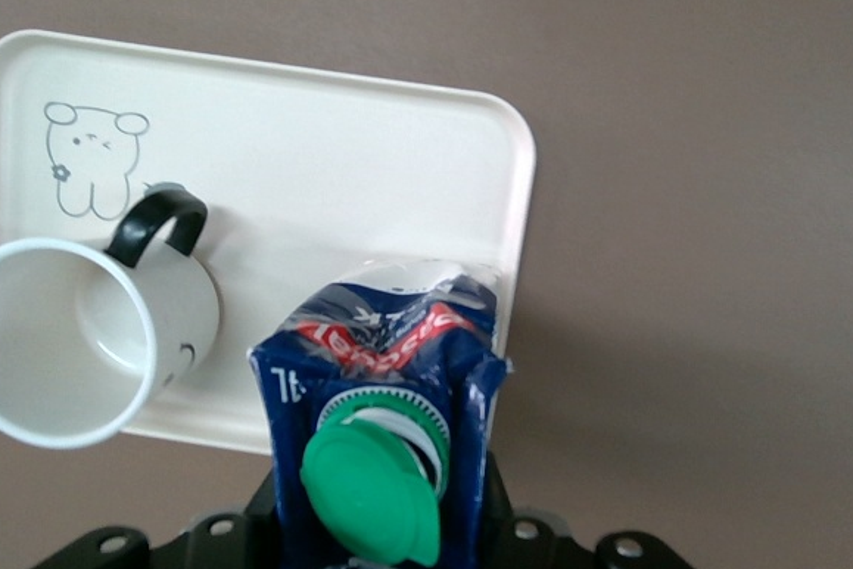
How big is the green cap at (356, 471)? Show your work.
True size ≈ 3.5 cm
Edges: (327, 423), (410, 559)
Size in the image = √((410 − 327)² + (559 − 423)²) = 159 px
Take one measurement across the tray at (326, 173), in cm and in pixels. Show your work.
True size ≈ 22.3 cm
Edges: (210, 444), (264, 63)
Size in the image = √((264 − 210)² + (444 − 63)²) = 385 px
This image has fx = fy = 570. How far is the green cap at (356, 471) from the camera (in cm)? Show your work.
Depth = focal length × true size / size in the image = 570 × 3.5 / 159 = 12.5 cm
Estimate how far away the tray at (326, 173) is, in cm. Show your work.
Depth = focal length × true size / size in the image = 570 × 22.3 / 385 = 33.0 cm
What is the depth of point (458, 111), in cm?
31.3
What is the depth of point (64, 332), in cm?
30.1
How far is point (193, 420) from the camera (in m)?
0.341
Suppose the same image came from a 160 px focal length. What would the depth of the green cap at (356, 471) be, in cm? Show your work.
Depth = focal length × true size / size in the image = 160 × 3.5 / 159 = 3.5 cm
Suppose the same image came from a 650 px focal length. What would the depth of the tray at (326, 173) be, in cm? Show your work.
Depth = focal length × true size / size in the image = 650 × 22.3 / 385 = 37.6 cm
